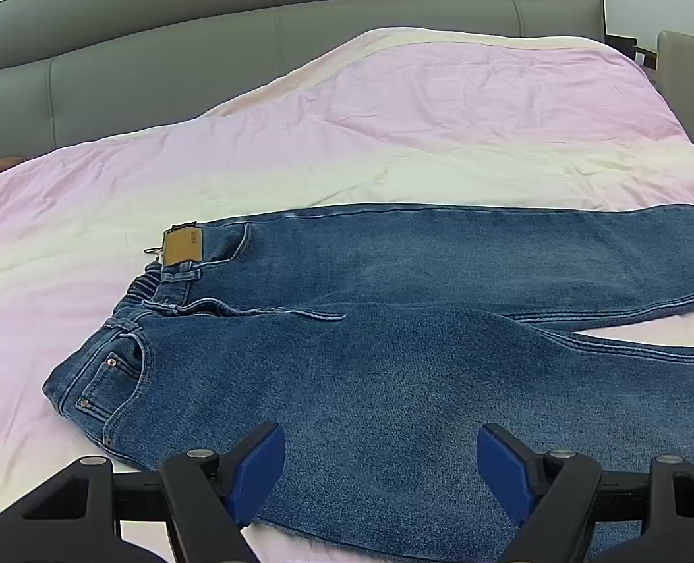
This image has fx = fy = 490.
| 3D dist pixel (462, 159) to the bed seen at (443, 126) | 12.0 centimeters |
| more distant: the bed seen at (443, 126) or the headboard seen at (279, 7) | The headboard |
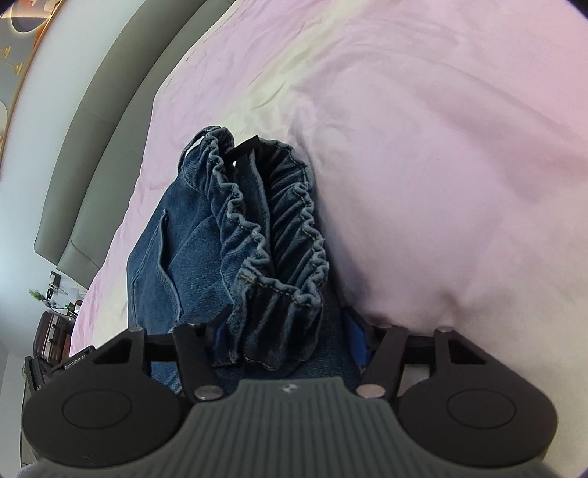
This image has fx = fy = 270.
| 3D dist the grey headboard seen at (103, 121) to the gathered elastic waistband seen at (279, 228) | 106.8 centimeters |
| more distant: the gathered elastic waistband seen at (279, 228) or the grey headboard seen at (103, 121) | The grey headboard |
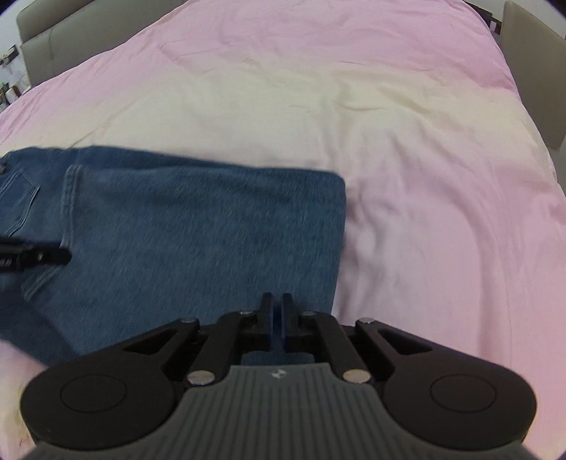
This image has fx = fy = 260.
| 3D dist the folded jeans seen at (198, 230) to the pink-and-cream duvet seen at (389, 141) | 19.4 centimeters |
| more distant: pixel (374, 184) or pixel (122, 199) | Pixel (374, 184) |
